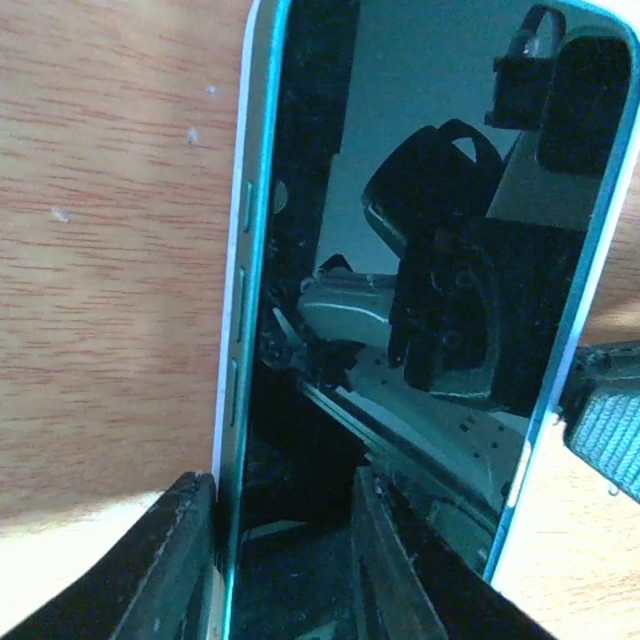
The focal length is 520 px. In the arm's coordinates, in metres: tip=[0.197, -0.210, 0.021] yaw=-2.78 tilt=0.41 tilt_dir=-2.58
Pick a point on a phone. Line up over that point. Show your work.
Phone: pixel (438, 152)
Spot straight below the gripper: (276, 486)
Offset right in the image ≈ 0.030 m
Offset up in the image ≈ 0.060 m
Image right, in the arm's axes = (cos(yaw), sin(yaw)) = (cos(-2.78), sin(-2.78)) = (-0.935, -0.354)
Image up, in the arm's axes = (-sin(yaw), cos(yaw)) = (0.354, -0.935)
Move = offset right × image right + offset up × image up = 0.030 × (-0.935, -0.354) + 0.060 × (0.354, -0.935) = (-0.007, -0.067) m
Target = tip + move = (0.197, -0.210) + (-0.007, -0.067) = (0.190, -0.277) m
Distance to move = √((-0.007)² + (-0.067)²) = 0.067 m
Already lined up (within 0.02 m)? 0.067 ≥ 0.02, so no
